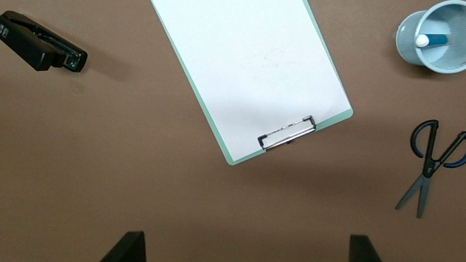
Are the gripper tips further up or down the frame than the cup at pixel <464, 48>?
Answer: down
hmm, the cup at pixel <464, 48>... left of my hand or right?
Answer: right
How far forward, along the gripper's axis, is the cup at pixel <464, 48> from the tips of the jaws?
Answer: 31.8 cm
